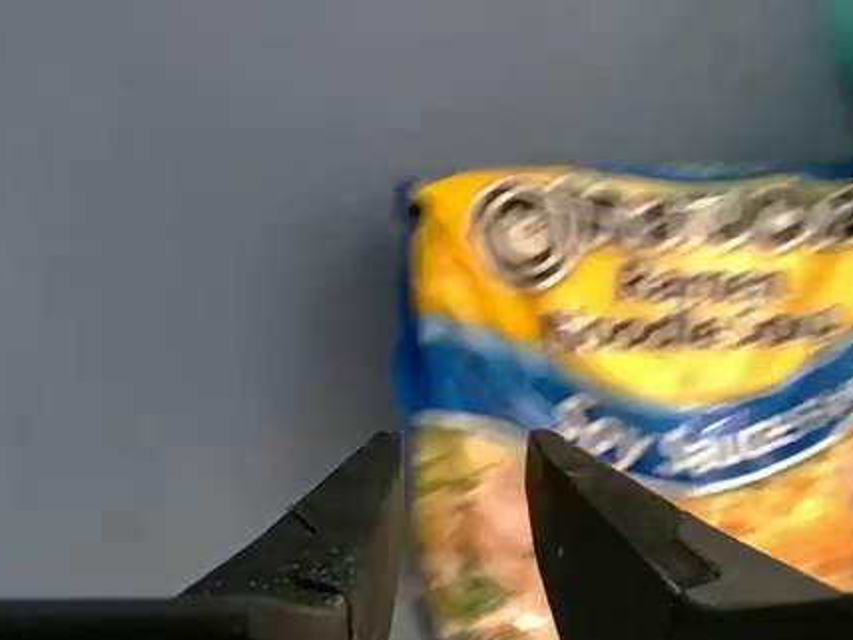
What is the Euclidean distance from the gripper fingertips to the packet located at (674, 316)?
approximately 53 millimeters
